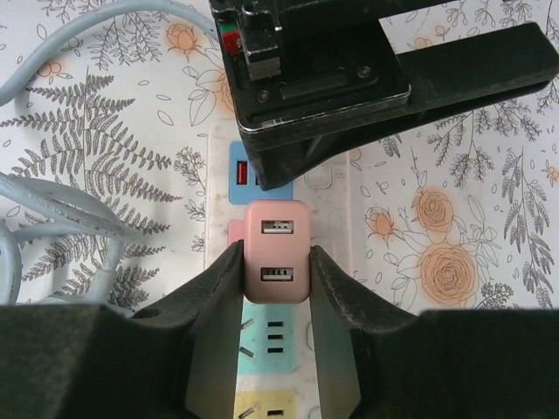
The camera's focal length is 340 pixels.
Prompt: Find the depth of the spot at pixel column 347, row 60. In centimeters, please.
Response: 10.1 centimeters.

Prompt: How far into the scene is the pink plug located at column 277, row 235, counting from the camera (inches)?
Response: 5.1 inches.

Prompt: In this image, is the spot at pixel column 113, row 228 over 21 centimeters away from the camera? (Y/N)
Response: N.

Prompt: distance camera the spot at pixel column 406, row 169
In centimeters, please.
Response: 22.9 centimeters.

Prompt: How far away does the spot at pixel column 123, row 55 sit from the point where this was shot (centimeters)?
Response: 21.4 centimeters.

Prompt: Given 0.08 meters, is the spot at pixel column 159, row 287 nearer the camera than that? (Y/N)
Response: N.

